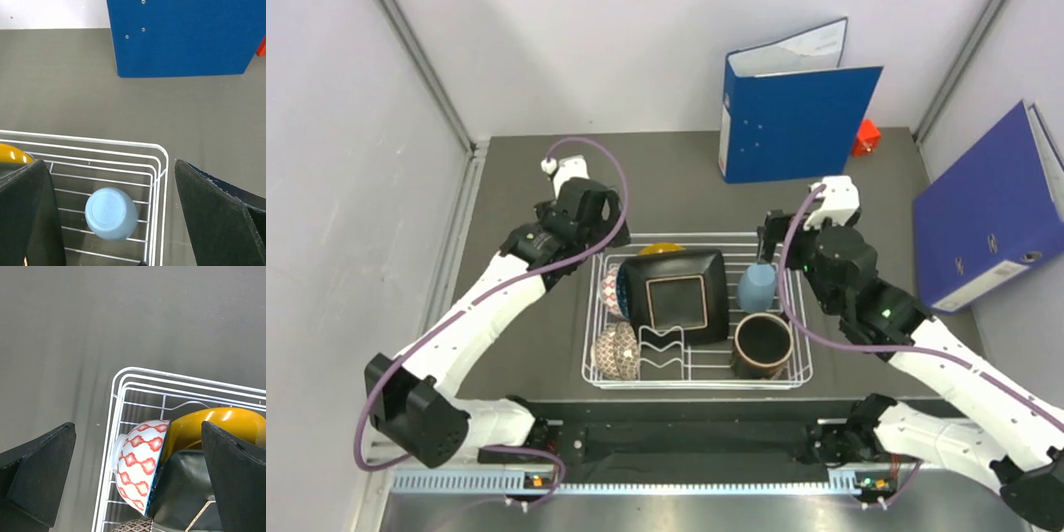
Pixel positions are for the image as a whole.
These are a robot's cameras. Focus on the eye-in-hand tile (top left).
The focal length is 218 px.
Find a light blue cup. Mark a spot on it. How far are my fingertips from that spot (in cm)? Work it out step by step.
Where the fingertips would meet: at (109, 164), depth ≈ 14.9 cm
Light blue cup: at (111, 213), depth ≈ 26.7 cm
Ahead = object depth − fingertip depth = 26.7 − 14.9 = 11.8 cm
Right of the fingertips ≈ -0.1 cm
Down from the fingertips ≈ 7.6 cm
Straight-line distance = √(ahead² + right² + down²) = √(11.8² + (-0.1)² + 7.6²) = 14.0 cm
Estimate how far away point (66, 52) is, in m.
0.587
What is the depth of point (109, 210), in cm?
26.8
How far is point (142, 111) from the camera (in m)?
0.475
